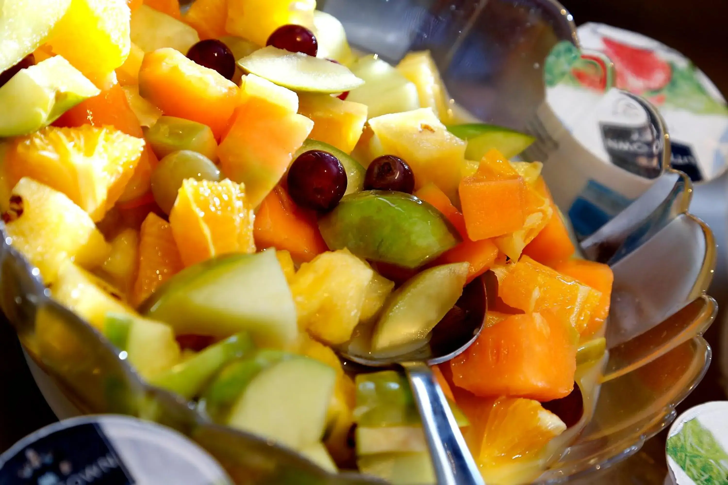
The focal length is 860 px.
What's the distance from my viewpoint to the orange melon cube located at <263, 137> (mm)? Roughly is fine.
269mm
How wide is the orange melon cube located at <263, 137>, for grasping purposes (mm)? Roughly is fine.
23mm
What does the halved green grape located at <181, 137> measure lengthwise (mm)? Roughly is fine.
23mm
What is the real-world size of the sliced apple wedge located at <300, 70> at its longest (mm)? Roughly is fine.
45mm
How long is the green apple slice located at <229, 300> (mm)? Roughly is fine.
40mm
